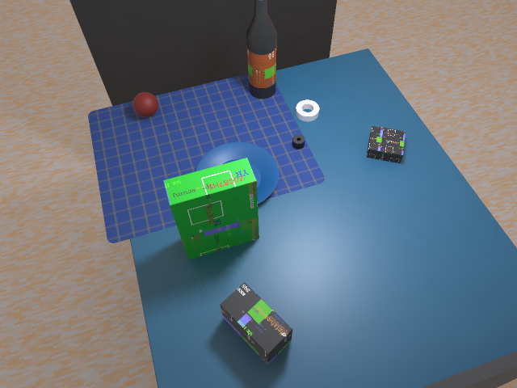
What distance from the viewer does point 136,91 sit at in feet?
4.999

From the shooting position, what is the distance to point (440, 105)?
226.6cm

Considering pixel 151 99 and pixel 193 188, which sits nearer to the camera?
pixel 193 188

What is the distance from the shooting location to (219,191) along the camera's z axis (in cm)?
79.5

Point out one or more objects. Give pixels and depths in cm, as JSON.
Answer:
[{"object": "box", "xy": [256, 322], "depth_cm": 80.3}]

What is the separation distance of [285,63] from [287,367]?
1144 millimetres

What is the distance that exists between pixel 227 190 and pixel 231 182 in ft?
0.057

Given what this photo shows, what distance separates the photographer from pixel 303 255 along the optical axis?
0.961m

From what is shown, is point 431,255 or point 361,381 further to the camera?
point 431,255

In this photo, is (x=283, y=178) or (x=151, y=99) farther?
(x=151, y=99)

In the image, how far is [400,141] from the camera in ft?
3.590

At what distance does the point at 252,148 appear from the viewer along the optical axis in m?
1.113

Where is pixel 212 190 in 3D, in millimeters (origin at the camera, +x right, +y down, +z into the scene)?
(-84, -7, 795)

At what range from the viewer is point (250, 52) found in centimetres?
112.1

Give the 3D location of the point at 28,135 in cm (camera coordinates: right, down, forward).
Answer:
(-115.3, -29.4, 221.3)

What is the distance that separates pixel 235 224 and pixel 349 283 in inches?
10.59

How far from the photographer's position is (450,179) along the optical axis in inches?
41.97

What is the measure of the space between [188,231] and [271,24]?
0.553 metres
